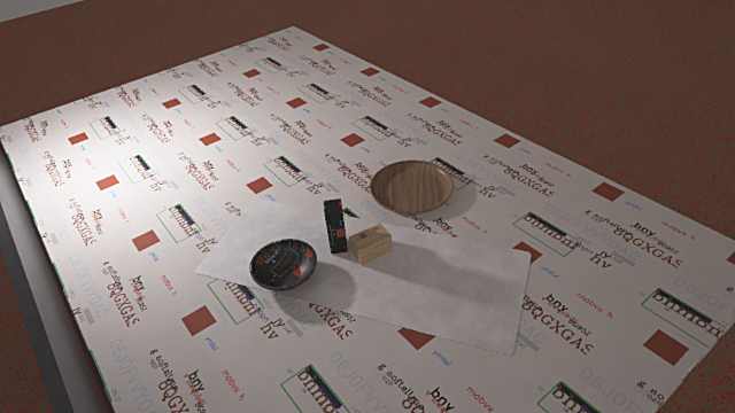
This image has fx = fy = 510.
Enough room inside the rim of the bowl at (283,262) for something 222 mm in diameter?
No

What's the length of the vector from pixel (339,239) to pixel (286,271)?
About 116 mm

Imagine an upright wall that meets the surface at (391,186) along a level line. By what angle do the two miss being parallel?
About 90°

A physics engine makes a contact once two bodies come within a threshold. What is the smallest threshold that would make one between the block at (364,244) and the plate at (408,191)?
About 71 mm

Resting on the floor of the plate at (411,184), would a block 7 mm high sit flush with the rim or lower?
Yes

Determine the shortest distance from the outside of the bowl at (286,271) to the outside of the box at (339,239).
About 33 mm

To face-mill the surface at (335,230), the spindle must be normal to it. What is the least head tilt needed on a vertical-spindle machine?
About 90°

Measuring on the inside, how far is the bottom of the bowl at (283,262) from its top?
About 33 mm

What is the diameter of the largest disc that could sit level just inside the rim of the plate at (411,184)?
About 177 mm

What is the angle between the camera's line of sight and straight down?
About 50°

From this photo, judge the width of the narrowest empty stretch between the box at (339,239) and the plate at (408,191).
About 108 mm

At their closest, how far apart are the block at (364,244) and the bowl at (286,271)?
About 68 mm

